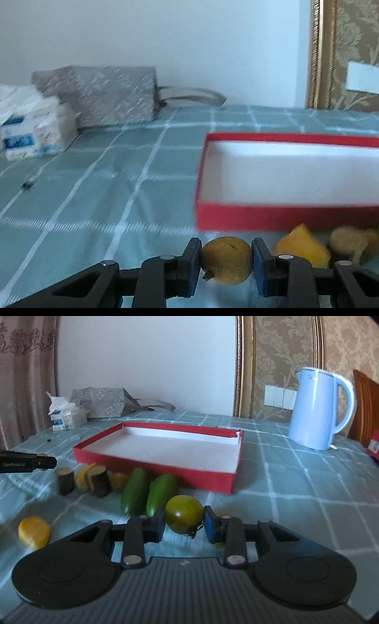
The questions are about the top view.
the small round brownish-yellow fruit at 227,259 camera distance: 4.9 in
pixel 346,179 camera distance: 12.4 in
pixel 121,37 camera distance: 30.8 in
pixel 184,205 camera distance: 11.4 in
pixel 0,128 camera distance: 16.5 in
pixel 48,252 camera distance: 8.9 in
